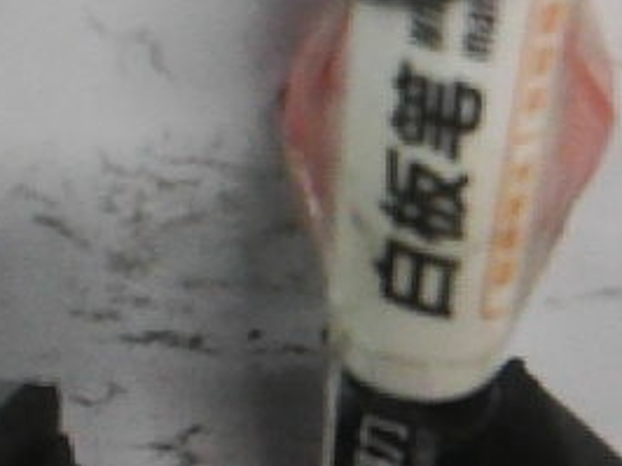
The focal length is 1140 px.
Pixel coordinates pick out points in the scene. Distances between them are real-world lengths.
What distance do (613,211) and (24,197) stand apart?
2.35 inches

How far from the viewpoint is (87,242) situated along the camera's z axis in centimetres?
11.8

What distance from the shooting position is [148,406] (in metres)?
0.130

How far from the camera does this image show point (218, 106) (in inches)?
4.29

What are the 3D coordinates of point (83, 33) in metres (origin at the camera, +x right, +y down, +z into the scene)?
(-0.021, -0.018, 0.105)

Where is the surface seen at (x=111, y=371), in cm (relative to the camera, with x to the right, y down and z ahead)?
(-2.2, 1.5, 12.7)

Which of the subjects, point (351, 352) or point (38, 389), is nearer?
point (351, 352)

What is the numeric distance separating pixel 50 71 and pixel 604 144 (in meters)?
0.053

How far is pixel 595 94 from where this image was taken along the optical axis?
4.04 inches

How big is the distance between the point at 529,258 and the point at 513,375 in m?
0.025

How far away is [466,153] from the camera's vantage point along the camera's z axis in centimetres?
8.4

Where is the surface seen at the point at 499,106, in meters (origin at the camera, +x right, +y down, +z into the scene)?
(0.013, -0.009, 0.082)

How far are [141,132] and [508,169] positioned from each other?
0.133ft

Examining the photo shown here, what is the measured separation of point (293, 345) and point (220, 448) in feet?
0.058

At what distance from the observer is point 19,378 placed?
5.03 inches

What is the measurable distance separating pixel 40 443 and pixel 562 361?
57 mm

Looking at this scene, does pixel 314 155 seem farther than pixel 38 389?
No

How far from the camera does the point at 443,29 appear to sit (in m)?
0.079

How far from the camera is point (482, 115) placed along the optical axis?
8.2cm

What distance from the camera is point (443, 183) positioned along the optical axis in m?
0.085
